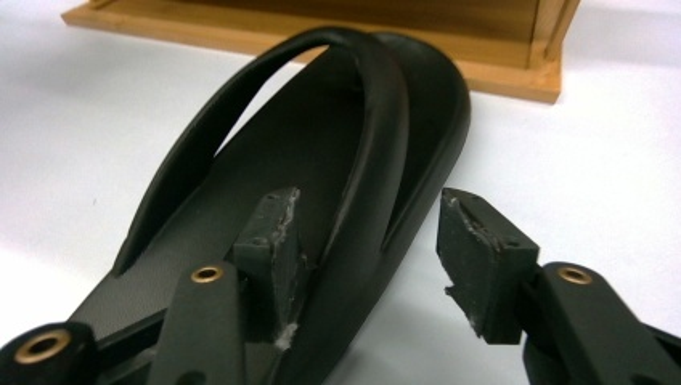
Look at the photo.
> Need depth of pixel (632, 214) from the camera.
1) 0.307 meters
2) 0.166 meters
2)
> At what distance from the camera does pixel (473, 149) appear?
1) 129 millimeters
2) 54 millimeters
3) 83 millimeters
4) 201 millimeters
4)
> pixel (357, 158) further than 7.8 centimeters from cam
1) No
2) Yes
2)
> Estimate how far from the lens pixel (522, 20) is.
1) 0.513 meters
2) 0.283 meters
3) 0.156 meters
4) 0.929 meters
2)
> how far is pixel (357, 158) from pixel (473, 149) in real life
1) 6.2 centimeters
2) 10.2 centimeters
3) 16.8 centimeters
2)
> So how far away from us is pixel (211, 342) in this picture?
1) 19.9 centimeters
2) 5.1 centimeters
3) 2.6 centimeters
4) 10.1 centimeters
2)
